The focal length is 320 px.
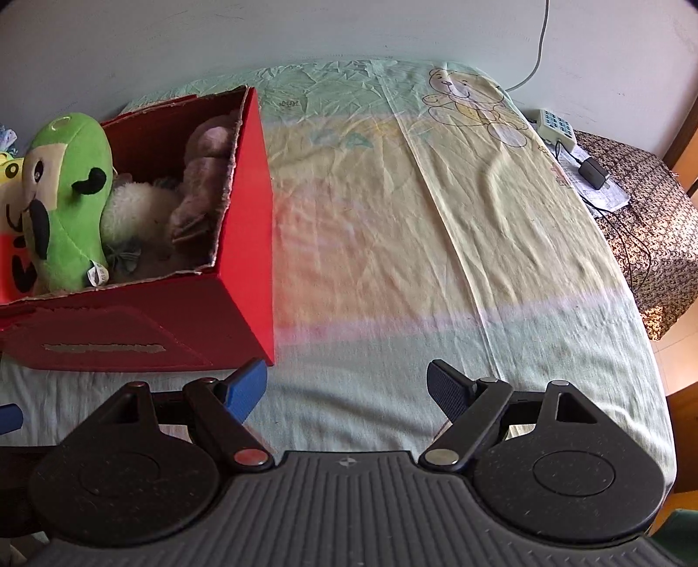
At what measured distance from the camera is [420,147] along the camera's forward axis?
15.32 inches

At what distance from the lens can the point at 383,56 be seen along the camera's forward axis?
55.6cm

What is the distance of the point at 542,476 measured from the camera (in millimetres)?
46

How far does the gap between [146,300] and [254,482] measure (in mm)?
125

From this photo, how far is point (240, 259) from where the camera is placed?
17.3 cm

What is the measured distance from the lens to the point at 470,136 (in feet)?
1.341

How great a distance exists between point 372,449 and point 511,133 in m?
0.474

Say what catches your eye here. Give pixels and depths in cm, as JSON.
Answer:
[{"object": "bed", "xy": [436, 244], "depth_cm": 30.6}, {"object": "power strip", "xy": [555, 124], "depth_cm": 59.8}]

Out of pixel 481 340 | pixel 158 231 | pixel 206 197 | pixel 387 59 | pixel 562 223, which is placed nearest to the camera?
pixel 206 197

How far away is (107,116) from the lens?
537 mm

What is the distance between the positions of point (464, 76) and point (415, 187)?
38.4cm

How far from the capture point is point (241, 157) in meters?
0.182

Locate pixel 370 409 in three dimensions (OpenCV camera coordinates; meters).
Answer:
(0.015, 0.092, 0.225)

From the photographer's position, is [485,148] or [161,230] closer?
[161,230]

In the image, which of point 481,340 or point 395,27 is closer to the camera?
point 481,340

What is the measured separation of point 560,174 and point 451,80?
0.282 metres

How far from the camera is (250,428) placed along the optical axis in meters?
0.217

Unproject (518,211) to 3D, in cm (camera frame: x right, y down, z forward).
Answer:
(19.4, -8.2, 33.3)
